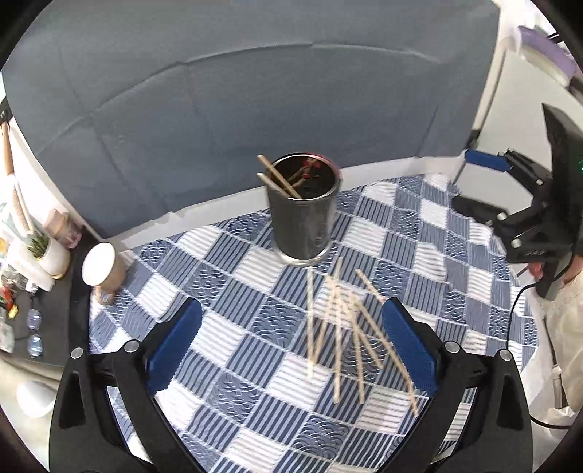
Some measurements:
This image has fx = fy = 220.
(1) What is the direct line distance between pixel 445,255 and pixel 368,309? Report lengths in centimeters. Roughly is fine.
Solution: That's roughly 22 cm.
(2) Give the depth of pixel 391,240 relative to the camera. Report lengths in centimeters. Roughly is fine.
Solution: 42 cm from the camera.
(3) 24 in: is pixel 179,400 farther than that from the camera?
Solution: Nope.
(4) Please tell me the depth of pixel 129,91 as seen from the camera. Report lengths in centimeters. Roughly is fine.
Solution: I'd say 23 cm.
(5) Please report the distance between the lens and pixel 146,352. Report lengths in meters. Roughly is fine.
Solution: Estimated at 0.06 m.
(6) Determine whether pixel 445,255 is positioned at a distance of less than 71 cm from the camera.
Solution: Yep.
